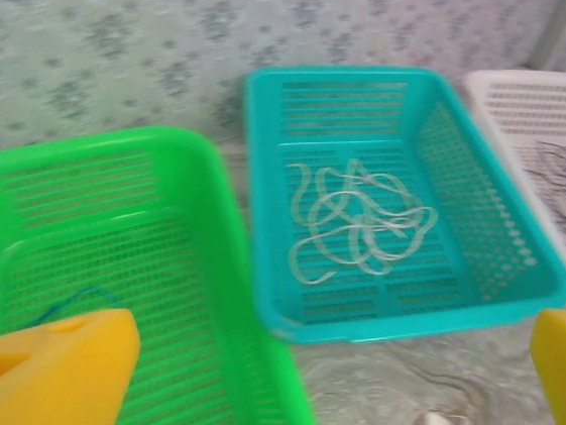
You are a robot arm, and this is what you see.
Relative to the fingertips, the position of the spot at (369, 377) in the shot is lower.
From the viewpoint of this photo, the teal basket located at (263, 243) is 32.0 cm away.
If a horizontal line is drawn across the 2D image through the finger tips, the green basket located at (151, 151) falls above it.
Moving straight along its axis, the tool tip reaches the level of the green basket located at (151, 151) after 31.8 cm.
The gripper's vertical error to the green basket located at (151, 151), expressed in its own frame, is 7.7 cm down.
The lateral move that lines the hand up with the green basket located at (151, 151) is 19.0 cm to the left.
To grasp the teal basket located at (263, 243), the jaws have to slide left.
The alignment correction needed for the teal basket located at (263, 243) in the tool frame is 5.5 cm to the left and 11.0 cm down.
